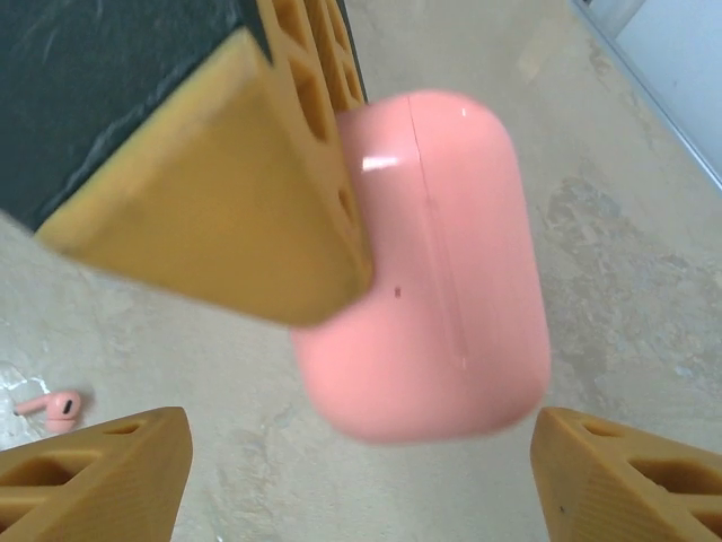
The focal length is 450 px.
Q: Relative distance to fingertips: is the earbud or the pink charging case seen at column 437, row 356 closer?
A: Go with the pink charging case.
